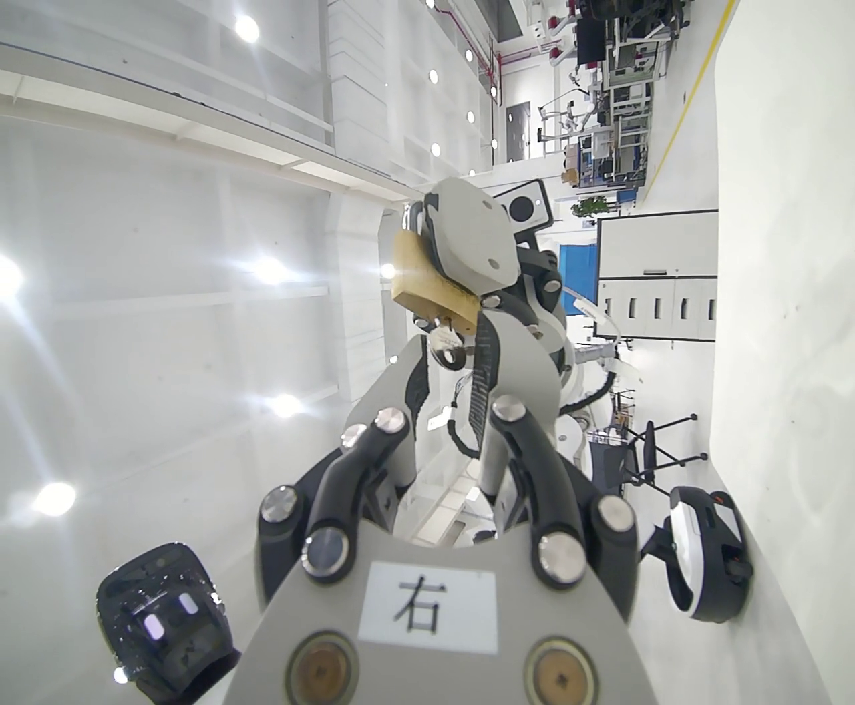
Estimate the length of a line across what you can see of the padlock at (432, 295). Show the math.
Real span ≈ 5.4 cm
Edge pixels: (392, 252), (467, 333)
Span in the image = sqrt((467 - 392)^2 + (333 - 252)^2) = 110 px
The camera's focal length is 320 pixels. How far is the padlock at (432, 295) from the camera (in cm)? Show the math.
Depth = focal length * real span / span in the image = 320 * 5.4 / 110 = 15.7 cm
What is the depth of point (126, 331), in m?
2.294
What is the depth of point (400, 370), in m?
0.129
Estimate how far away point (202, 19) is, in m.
2.655
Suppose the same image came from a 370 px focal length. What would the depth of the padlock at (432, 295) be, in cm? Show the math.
Depth = focal length * real span / span in the image = 370 * 5.4 / 110 = 18.2 cm
